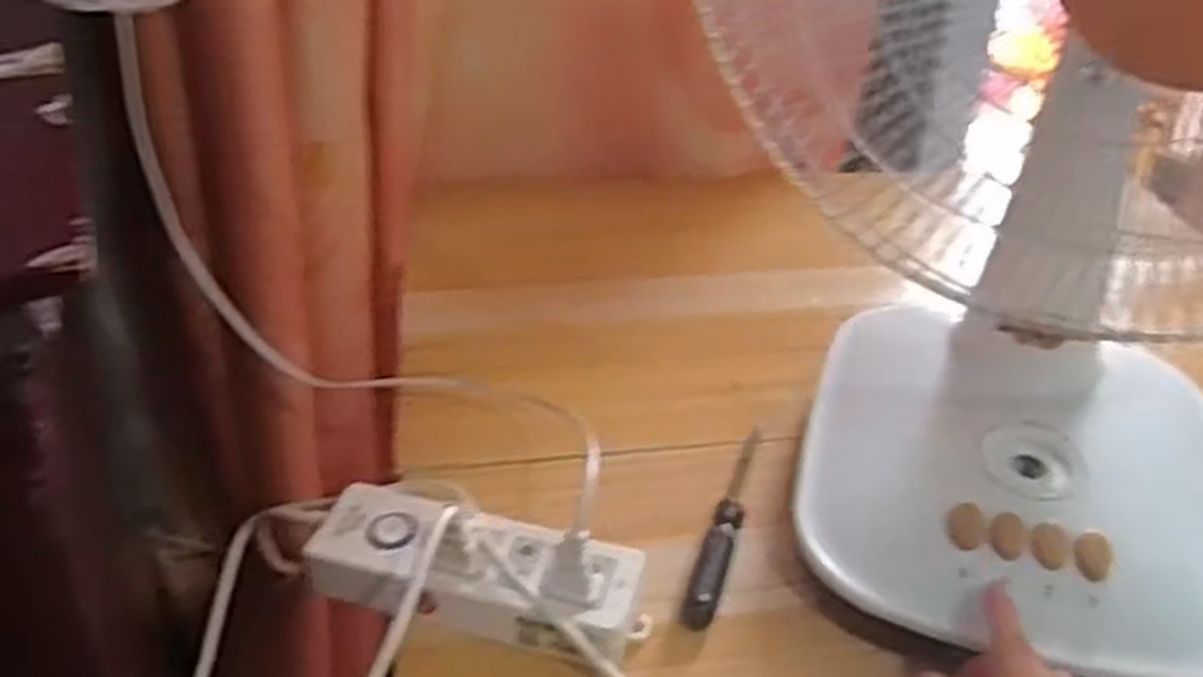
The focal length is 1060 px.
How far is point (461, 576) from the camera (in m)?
0.53
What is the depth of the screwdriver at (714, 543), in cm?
62.1
